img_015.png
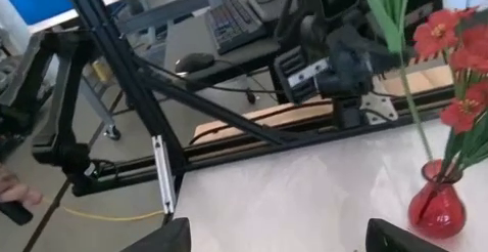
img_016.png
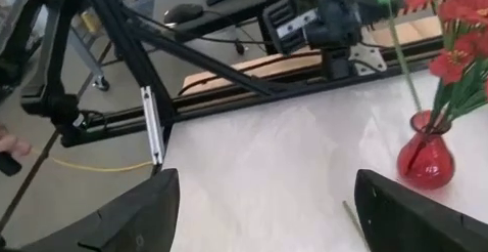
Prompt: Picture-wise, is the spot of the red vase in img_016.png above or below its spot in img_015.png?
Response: above

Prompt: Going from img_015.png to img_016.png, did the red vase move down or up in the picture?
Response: up

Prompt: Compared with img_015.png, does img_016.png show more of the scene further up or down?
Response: down

